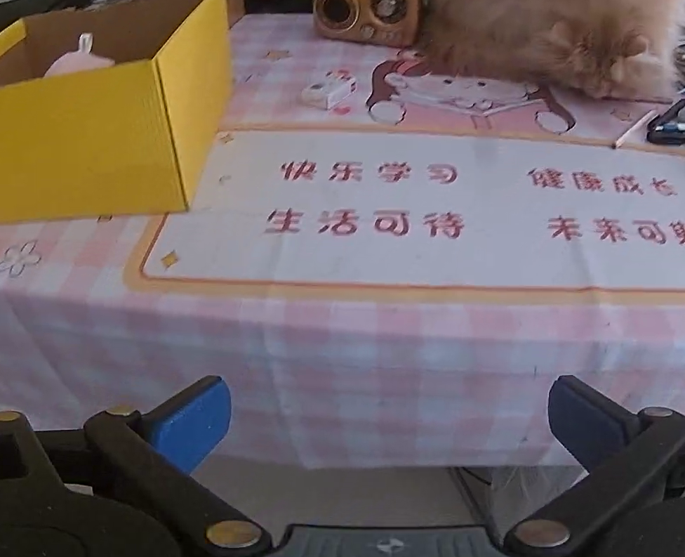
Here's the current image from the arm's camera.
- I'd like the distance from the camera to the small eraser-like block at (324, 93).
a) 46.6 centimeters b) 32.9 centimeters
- a
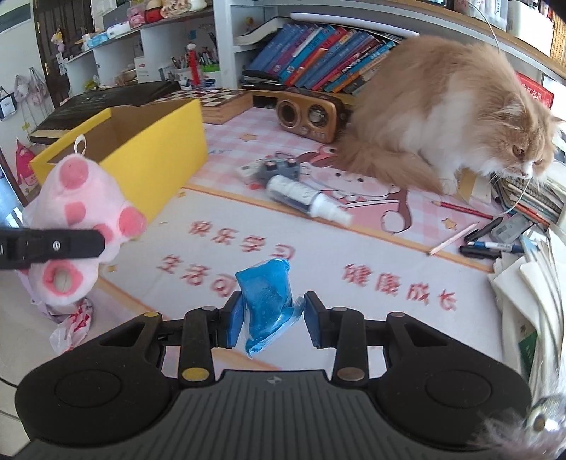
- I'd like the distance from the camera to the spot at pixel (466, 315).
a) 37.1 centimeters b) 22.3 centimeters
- b
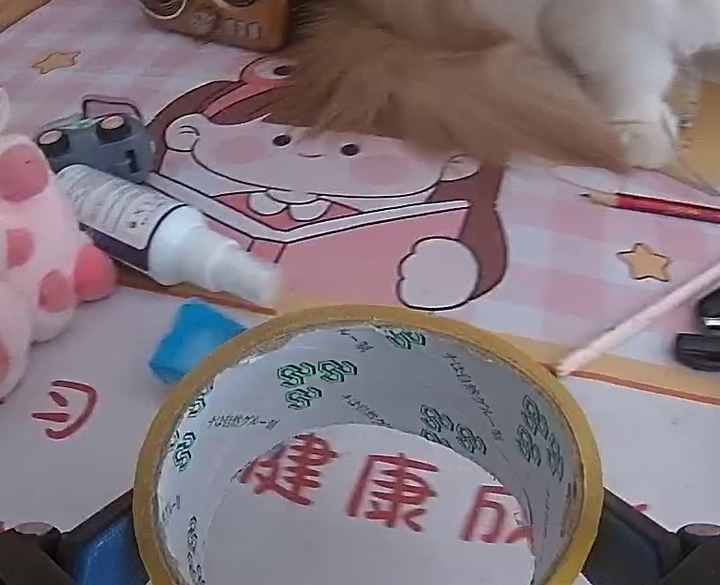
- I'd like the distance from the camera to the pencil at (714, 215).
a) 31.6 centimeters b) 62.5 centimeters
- a
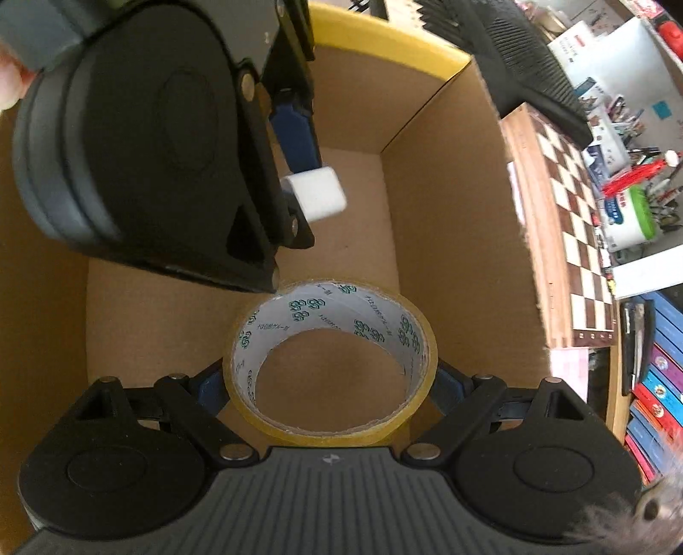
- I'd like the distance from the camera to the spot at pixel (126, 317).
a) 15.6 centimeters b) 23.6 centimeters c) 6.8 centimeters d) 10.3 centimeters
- a
